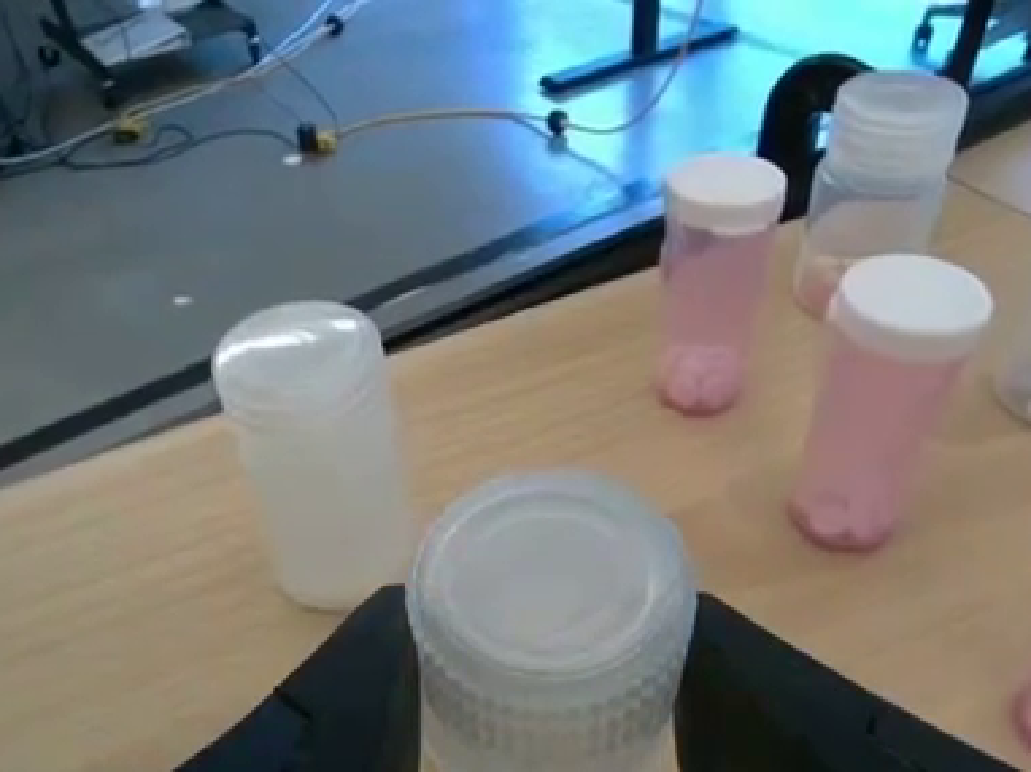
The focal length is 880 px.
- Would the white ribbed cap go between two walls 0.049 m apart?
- Yes.
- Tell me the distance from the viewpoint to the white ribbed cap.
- Around 0.085 m.
